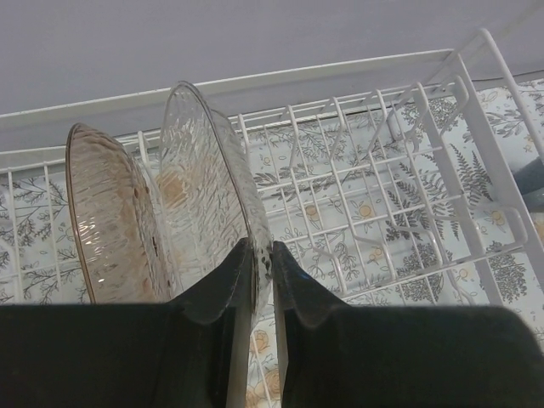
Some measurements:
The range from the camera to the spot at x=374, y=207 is 35 cm.
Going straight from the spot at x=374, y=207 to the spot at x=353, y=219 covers 3 cm.
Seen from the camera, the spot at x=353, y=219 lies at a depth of 34 cm.
